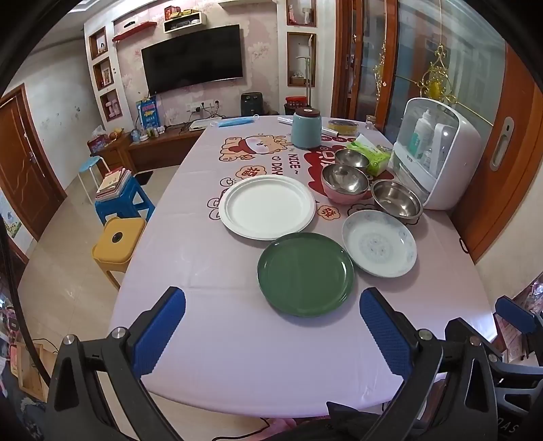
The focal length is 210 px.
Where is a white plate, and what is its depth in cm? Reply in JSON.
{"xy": [266, 206], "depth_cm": 49.9}
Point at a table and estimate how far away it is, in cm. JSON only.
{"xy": [237, 356], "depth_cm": 27.7}
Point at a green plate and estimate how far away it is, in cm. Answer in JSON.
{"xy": [305, 273], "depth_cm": 36.8}
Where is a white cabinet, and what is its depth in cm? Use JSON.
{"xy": [437, 149], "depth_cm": 36.2}
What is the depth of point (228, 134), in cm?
82.0
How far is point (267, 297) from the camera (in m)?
0.331
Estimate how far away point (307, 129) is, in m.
0.638
